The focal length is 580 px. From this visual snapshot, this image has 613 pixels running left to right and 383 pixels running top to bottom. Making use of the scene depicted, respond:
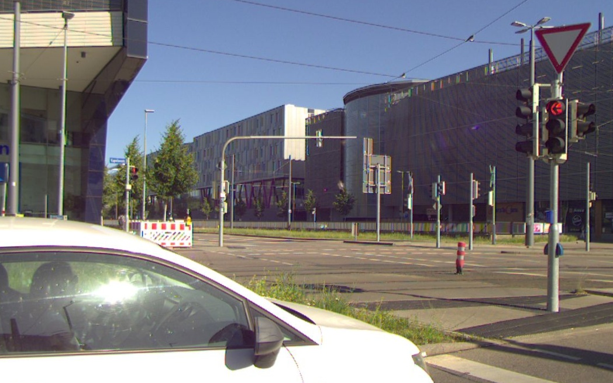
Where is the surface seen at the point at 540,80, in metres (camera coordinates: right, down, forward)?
(3.67, -1.68, 9.40)

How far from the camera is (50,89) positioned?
3270cm

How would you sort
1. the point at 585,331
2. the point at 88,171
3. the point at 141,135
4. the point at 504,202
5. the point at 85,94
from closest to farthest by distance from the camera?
1. the point at 585,331
2. the point at 88,171
3. the point at 85,94
4. the point at 141,135
5. the point at 504,202

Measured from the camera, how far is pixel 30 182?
35845mm

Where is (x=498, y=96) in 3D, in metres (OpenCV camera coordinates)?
(26.05, -12.32, 80.66)

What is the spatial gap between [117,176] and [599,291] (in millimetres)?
38391

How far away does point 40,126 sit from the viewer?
3615 centimetres

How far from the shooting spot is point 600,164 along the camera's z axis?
68.4m

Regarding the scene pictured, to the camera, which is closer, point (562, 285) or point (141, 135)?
point (562, 285)

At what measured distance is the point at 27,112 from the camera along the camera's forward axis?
117ft

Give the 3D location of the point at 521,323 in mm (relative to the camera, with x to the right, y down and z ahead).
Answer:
(2828, 1678, 7738)

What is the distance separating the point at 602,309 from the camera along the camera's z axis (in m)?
9.08

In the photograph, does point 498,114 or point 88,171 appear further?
point 498,114

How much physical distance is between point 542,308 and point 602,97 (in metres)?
69.6

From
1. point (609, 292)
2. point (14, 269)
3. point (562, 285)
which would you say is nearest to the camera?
point (14, 269)

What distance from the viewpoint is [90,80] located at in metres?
31.4

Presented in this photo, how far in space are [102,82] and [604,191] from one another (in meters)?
58.0

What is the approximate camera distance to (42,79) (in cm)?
3136

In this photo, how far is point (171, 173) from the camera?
3553 cm

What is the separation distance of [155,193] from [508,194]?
185 ft

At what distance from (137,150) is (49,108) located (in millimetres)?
11931

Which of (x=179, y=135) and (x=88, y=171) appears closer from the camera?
(x=88, y=171)

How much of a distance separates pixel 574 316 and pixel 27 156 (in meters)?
31.3
